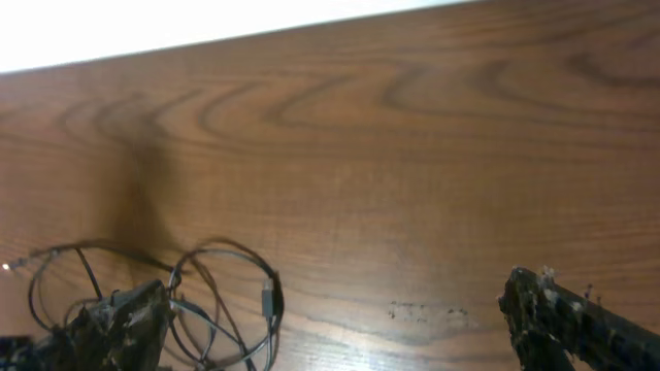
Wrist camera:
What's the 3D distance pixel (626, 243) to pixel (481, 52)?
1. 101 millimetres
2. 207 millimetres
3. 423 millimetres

2. 207 millimetres

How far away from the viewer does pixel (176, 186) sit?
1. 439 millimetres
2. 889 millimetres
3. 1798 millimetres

1. 439 millimetres

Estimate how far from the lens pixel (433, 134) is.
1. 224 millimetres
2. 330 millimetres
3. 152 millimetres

2. 330 millimetres

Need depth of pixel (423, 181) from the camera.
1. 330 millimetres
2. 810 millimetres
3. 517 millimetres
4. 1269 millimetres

1. 330 millimetres

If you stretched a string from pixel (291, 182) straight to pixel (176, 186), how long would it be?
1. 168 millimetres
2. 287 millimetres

1. 168 millimetres

